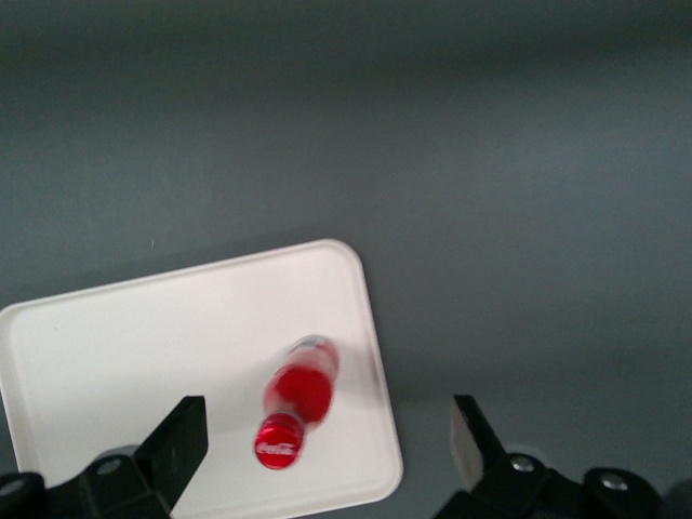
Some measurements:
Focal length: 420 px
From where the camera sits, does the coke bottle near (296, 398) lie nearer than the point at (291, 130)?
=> yes
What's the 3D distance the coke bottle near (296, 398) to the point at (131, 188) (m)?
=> It comes to 0.257 m.
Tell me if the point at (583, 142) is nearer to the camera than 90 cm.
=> yes
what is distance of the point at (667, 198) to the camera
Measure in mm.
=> I'd estimate 390 mm.
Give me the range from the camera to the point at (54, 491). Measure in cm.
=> 10.0 cm from the camera.
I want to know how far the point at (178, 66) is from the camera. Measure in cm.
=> That's 38.0 cm.
